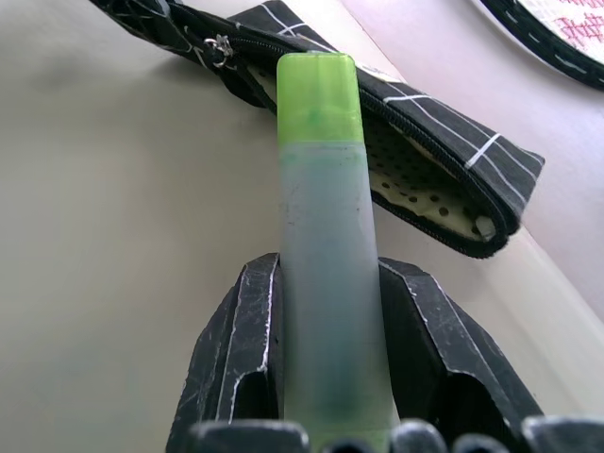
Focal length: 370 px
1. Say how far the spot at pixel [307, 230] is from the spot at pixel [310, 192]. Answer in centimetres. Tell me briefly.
The distance is about 1.0 cm.
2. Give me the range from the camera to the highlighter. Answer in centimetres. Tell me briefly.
Somewhere near 8.9 cm.
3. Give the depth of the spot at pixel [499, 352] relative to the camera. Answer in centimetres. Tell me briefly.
The spot at pixel [499, 352] sits about 6.2 cm away.
